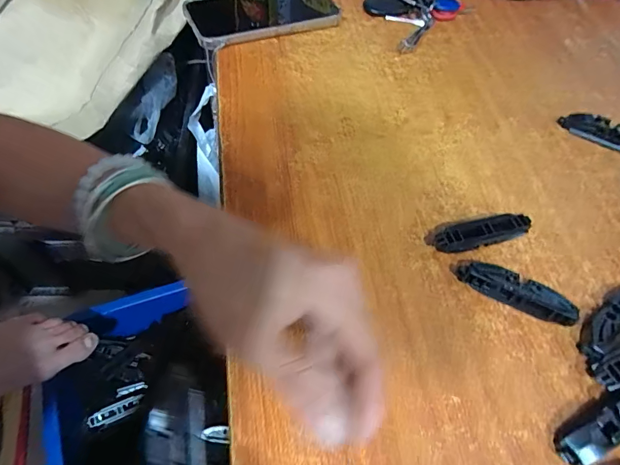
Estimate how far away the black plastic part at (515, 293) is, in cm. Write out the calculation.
Endpoints: (455, 265), (579, 318)
Actual size ≈ 9.5 cm
Size in the image = √((579 - 455)² + (318 - 265)²) = 135 px
Focal length ≈ 390 px
Depth = focal length × actual size / size in the image = 390 × 9.5 / 135 = 27.4 cm
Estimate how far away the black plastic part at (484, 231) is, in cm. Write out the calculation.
Endpoints: (426, 243), (531, 223)
Actual size ≈ 8.2 cm
Size in the image = √((531 - 426)² + (243 - 223)²) = 107 px
Depth = focal length × actual size / size in the image = 390 × 8.2 / 107 = 29.9 cm
